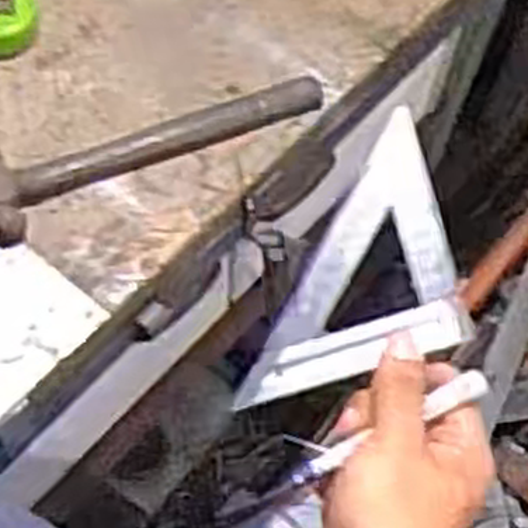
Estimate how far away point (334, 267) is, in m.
0.576
